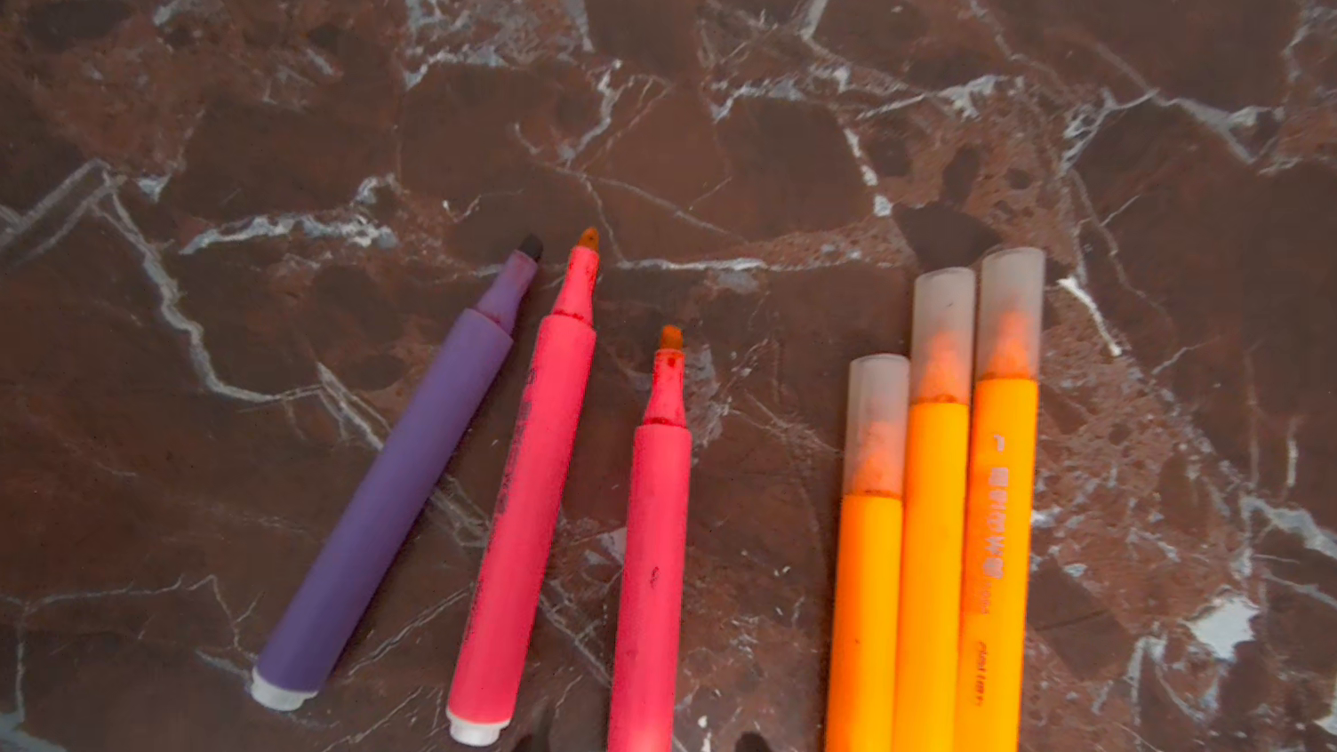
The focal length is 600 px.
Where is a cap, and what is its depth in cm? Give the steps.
Pixel: (873, 474)
Endpoints: (873, 493), (880, 354)
Size in the image = sqrt((880 - 873)^2 + (493 - 354)^2) = 139 px
True size: about 3.5 cm
Depth = focal length * true size / size in the image = 600 * 3.5 / 139 = 15.1 cm
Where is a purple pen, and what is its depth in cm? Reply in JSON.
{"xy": [370, 533], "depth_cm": 14.2}
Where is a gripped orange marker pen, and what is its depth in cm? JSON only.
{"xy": [944, 292], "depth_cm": 16.4}
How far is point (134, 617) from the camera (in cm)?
14.7
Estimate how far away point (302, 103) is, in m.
0.17
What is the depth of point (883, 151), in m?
0.18
